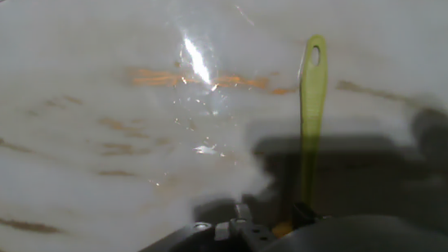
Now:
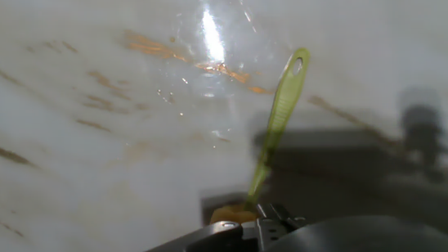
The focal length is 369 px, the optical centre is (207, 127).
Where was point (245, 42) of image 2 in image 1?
[253, 45]
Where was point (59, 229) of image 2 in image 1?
out of view
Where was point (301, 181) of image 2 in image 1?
[352, 176]
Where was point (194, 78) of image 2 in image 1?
[209, 96]
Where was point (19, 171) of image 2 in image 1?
[49, 243]
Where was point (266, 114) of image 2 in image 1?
[297, 114]
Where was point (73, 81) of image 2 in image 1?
[85, 133]
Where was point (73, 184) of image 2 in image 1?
[109, 242]
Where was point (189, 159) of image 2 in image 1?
[226, 183]
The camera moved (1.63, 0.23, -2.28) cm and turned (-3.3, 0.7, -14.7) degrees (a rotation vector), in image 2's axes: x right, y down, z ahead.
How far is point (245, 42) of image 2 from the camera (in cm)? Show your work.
In image 1: (253, 45)
Lens distortion: small
With the camera's turn undone = (253, 45) rotated by (3.3, -0.7, 14.7) degrees = (271, 37)
Disparity in x = 271 − 245 = 26 px
Pixels from centre = 271 − 207 = 64 px
Depth = (focal length × move right − pixels from centre × move ahead) ÷ disparity = (369 × 1.63 − 64 × (-2.28)) ÷ 26 = (601.47 − (-145.92)) ÷ 26 = 747.39 ÷ 26 = 28.7 cm
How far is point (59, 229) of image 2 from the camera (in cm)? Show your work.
In image 1: out of view, so can't triangulate
Estimated depth ≈ 31.0 cm
